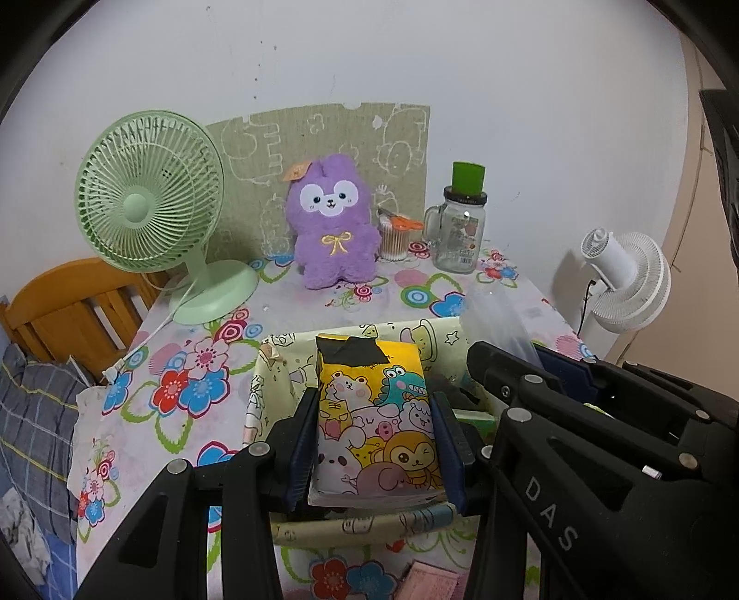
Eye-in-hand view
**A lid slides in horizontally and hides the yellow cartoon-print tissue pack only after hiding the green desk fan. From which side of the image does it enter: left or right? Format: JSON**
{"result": "left"}

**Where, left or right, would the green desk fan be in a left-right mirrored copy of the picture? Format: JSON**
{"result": "right"}

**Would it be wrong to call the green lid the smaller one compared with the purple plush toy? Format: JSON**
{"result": "no"}

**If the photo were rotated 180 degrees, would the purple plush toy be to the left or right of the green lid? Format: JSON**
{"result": "right"}

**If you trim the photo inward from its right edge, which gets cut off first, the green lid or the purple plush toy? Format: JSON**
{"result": "the green lid"}

